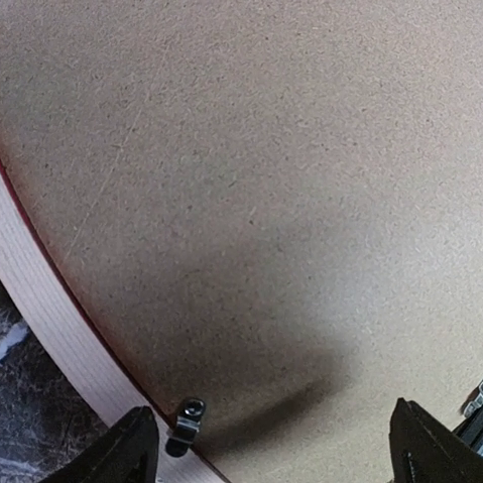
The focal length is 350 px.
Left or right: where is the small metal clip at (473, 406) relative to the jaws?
Right.
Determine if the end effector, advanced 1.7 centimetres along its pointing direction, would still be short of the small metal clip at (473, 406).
Yes.
